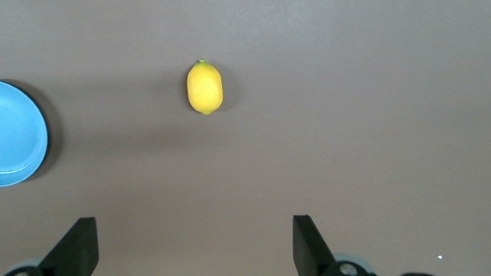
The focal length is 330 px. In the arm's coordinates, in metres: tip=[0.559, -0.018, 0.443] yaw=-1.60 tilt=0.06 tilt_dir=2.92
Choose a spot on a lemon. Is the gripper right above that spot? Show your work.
Lemon: pixel (205, 89)
Spot straight below the gripper: (211, 96)
Gap right in the picture ≈ -0.010 m
Gap up in the picture ≈ 0.011 m
Picture right, in the arm's axes = (cos(yaw), sin(yaw)) = (cos(-1.60), sin(-1.60)) = (-0.029, -1.000)
Picture up, in the arm's axes = (-sin(yaw), cos(yaw)) = (1.000, -0.029)
Move = gap right * picture right + gap up * picture up = -0.010 * (-0.029, -1.000) + 0.011 * (1.000, -0.029) = (0.011, 0.010) m
Target = tip + move = (0.559, -0.018) + (0.011, 0.010) = (0.570, -0.008) m
Length of the move = sqrt(0.011^2 + 0.010^2) = 0.015 m
Lined up (within 0.02 m)? 0.015 < 0.02, so yes
